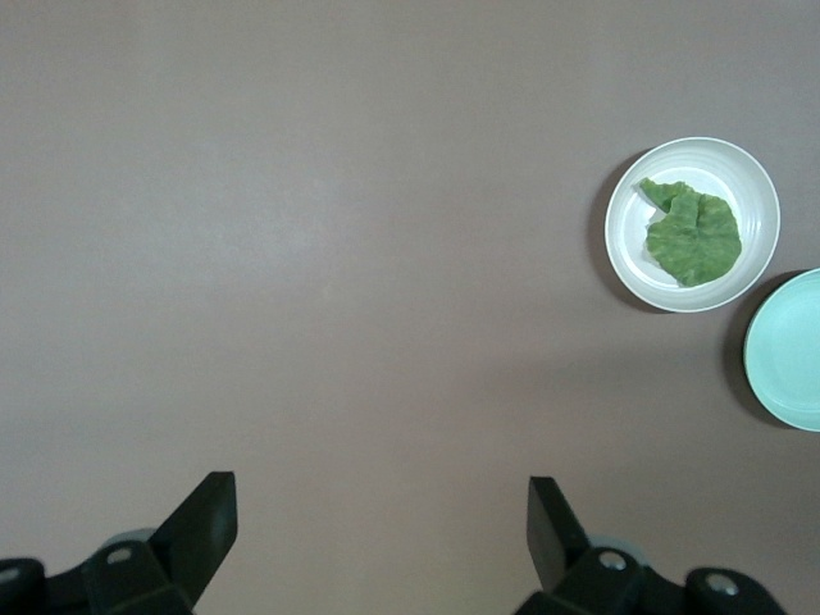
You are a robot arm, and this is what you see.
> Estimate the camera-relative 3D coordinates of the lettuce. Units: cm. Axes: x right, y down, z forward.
(32.2, -9.1, 56.8)
